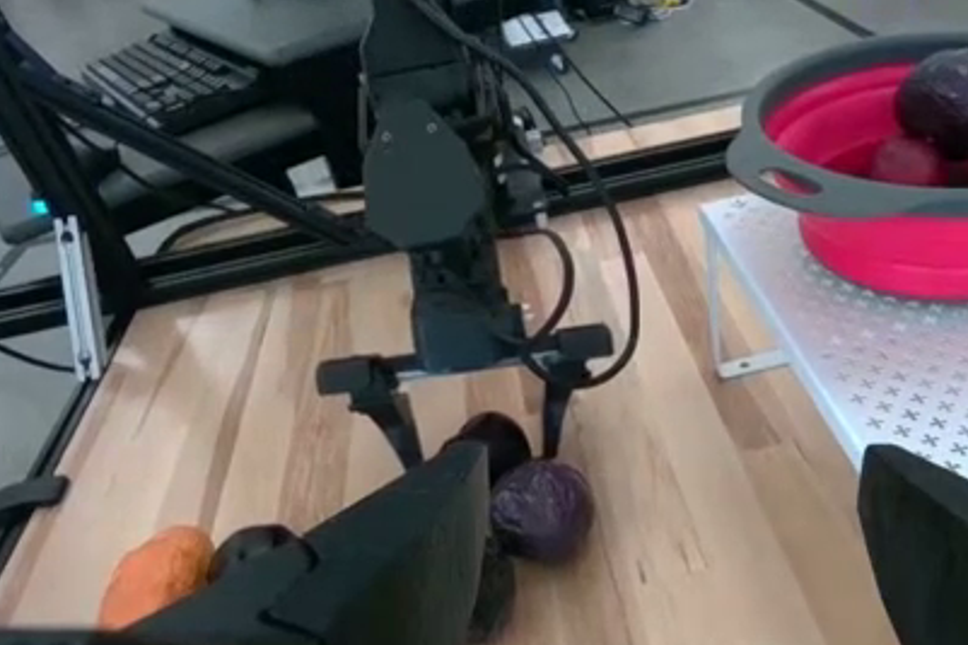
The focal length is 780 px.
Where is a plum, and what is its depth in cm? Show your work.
Pixel: (952, 95)
Opposite edges: (952, 51), (952, 158)
Size in pixels = 158 - 51 = 107 px
Actual size ~ 5.6 cm
Distance = focal length * actual size / size in pixels = 780 * 5.6 / 107 = 40.8 cm
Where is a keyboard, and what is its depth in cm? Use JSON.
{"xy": [162, 80], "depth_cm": 105.9}
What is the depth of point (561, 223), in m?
0.801
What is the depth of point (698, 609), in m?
0.429
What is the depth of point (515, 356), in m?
0.472
